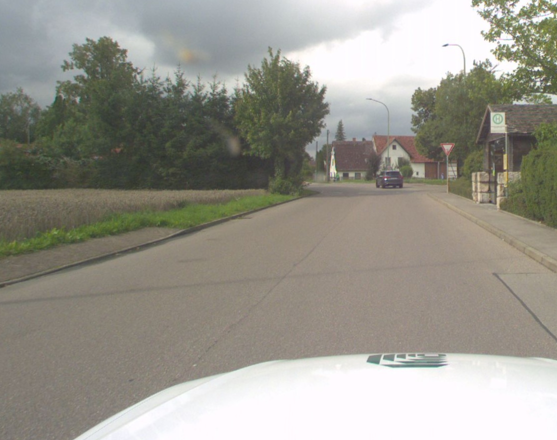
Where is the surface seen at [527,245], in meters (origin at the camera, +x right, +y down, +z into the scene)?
(4.54, 0.51, 8.20)

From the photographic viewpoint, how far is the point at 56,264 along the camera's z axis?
9776mm

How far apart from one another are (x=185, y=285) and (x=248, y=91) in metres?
26.7

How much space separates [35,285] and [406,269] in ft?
17.7

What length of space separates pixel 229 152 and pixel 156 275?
91.9ft

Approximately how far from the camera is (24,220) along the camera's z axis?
38.2 feet

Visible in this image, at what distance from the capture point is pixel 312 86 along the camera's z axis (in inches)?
1260

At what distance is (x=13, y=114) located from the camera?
76079 millimetres

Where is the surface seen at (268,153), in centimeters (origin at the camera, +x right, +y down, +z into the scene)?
(-44, -435, 3310)

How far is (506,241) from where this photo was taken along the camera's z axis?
942 cm

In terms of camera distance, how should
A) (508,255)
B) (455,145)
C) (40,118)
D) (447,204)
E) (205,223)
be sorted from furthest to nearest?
(40,118)
(455,145)
(447,204)
(205,223)
(508,255)

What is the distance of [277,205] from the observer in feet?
81.0

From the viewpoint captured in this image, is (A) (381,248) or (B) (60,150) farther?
(B) (60,150)

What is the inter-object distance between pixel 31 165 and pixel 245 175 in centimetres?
1374

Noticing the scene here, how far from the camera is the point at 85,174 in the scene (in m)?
37.7

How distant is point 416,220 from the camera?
47.4ft

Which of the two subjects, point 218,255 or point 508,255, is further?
point 218,255

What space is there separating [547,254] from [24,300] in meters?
7.44

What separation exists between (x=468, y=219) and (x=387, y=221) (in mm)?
2500

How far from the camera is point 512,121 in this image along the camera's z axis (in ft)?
49.9

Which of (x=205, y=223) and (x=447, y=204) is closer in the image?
(x=205, y=223)

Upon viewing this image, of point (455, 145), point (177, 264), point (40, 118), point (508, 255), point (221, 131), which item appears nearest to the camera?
point (508, 255)

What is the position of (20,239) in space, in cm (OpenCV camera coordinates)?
(-466, 30, 1079)
